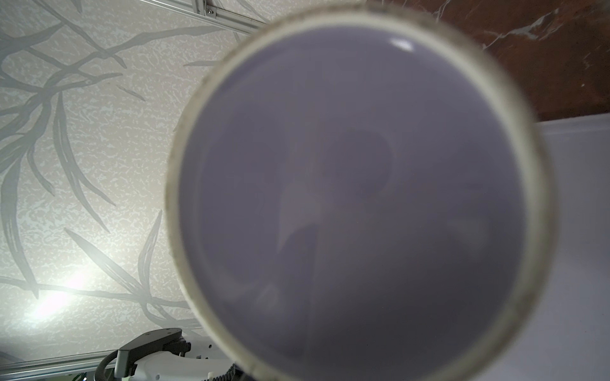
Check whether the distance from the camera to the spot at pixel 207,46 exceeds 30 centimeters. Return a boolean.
true

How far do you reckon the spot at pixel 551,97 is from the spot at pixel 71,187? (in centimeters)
97.9 centimeters

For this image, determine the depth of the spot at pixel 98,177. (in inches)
24.6 inches

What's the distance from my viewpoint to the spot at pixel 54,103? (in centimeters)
57.5 centimeters

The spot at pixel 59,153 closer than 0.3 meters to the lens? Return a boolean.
false

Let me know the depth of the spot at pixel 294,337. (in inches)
3.7 inches

